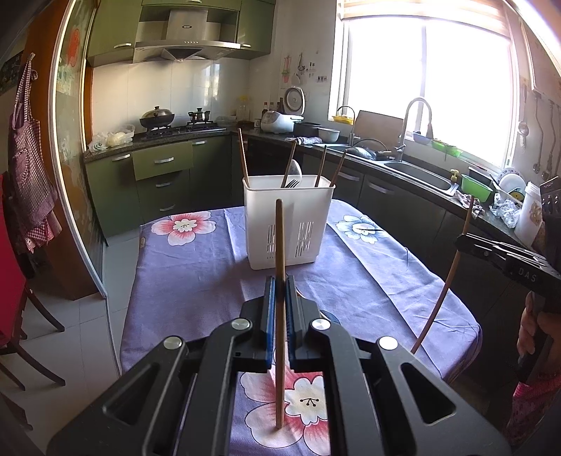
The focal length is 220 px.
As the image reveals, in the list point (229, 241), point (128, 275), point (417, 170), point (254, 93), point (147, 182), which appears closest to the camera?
point (229, 241)

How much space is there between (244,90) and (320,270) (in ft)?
8.100

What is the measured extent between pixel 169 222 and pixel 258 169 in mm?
1148

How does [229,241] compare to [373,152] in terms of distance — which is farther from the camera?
[373,152]

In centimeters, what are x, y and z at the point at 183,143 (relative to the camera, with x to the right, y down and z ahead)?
(-72.2, -65.3, 142.7)

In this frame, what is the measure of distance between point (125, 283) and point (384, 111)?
7.259 ft

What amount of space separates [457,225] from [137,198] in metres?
2.007

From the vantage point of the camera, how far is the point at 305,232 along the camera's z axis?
1.208 ft

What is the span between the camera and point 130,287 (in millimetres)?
1149

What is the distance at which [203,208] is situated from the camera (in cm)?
190.4

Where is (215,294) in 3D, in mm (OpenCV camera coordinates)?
(-103, 105, 331)

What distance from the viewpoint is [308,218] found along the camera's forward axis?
353 millimetres

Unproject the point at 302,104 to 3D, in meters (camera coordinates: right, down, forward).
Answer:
(0.190, -1.022, 1.543)

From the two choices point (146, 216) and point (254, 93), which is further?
point (254, 93)

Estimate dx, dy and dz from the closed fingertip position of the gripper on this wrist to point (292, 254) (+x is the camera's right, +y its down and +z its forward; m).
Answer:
(0.026, 0.010, 0.258)

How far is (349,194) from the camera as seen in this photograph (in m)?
1.000

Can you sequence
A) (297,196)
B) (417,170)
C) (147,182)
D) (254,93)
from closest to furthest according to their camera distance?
1. (297,196)
2. (417,170)
3. (147,182)
4. (254,93)

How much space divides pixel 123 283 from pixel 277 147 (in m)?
1.387

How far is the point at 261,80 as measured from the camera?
1926 mm

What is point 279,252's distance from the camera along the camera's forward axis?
0.135m

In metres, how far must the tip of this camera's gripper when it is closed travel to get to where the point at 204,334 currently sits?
0.201

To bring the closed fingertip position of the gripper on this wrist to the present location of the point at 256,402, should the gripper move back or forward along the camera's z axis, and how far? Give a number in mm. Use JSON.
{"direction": "forward", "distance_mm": 59}

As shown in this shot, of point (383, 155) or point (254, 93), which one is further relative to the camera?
point (254, 93)

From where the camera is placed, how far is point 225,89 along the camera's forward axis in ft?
6.478

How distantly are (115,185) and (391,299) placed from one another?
5.881ft

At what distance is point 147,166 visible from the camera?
1.316 m

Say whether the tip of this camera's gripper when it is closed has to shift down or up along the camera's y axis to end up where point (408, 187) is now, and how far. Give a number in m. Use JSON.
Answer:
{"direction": "up", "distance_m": 0.205}
